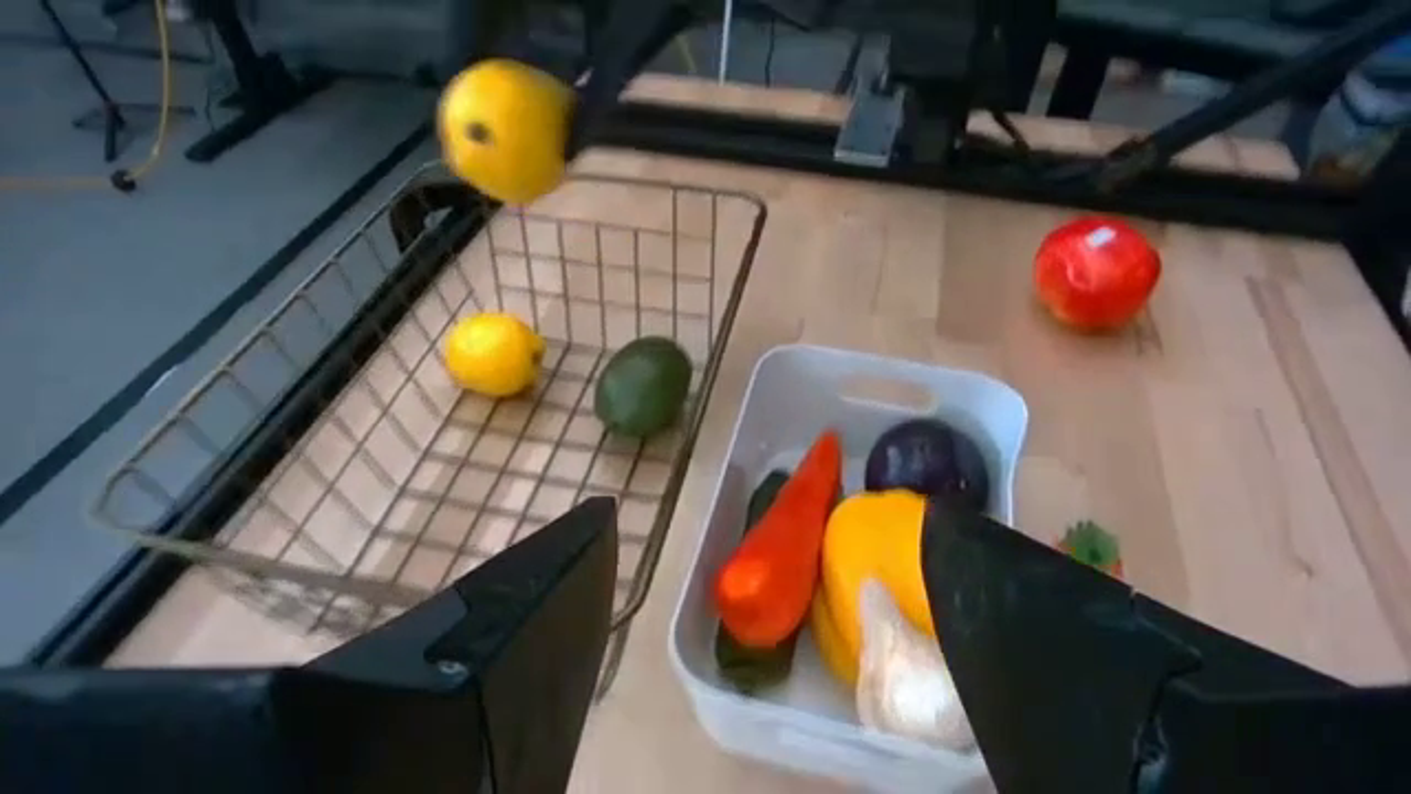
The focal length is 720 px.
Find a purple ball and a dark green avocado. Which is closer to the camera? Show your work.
Purple ball: pixel (927, 462), depth ≈ 35.6 cm
Dark green avocado: pixel (642, 384), depth ≈ 41.3 cm
Comparison: 35.6 < 41.3
Closer: purple ball
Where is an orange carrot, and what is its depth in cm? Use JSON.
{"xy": [777, 554], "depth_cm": 30.2}
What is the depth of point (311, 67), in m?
3.033
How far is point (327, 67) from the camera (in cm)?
303.6
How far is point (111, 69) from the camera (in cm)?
305.7
